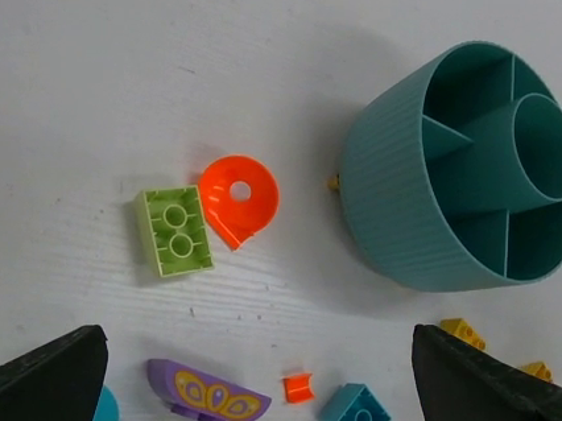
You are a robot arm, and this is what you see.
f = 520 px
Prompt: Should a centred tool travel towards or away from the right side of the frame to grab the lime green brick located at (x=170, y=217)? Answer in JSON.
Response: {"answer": "away from"}

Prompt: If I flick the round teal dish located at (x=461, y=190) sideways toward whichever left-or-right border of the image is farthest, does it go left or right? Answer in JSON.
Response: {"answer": "left"}

